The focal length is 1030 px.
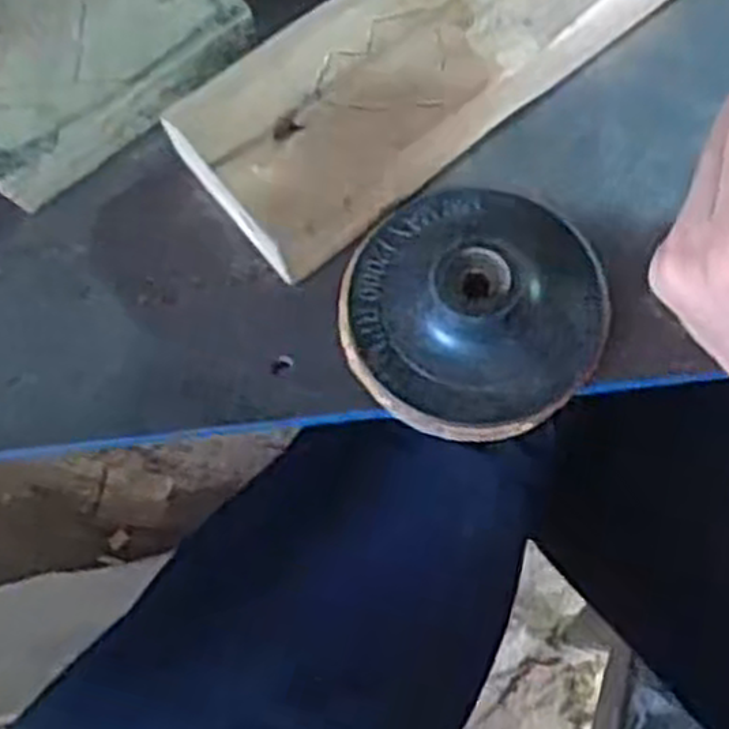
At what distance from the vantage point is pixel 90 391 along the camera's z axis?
0.366m

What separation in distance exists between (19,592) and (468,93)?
2.776 ft

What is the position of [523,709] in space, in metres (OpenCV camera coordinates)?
(0.156, 0.335, 1.000)

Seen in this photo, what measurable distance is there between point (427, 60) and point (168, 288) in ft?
0.401

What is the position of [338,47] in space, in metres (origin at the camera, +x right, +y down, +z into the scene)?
(-0.009, -0.110, 0.359)

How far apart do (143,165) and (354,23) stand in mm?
94

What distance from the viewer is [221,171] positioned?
1.143ft

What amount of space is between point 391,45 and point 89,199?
12.5cm

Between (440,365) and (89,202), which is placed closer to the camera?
(440,365)

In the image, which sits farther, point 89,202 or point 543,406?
point 89,202

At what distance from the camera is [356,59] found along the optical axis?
35.6 cm

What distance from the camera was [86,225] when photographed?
1.266 ft

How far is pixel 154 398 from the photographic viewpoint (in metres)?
0.363

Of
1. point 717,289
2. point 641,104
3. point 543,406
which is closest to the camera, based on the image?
point 717,289

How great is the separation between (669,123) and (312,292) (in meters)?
0.149

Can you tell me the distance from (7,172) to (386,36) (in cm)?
14.1

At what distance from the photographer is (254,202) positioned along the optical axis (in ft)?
1.141

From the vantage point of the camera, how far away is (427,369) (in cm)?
34.8

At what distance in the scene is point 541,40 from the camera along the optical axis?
1.172ft

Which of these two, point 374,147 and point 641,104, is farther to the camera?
point 641,104

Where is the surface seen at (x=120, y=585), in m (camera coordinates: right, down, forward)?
(-0.240, 0.218, 1.048)

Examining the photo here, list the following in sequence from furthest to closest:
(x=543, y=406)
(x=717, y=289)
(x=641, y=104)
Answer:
(x=641, y=104)
(x=543, y=406)
(x=717, y=289)

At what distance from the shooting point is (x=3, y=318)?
0.382 metres
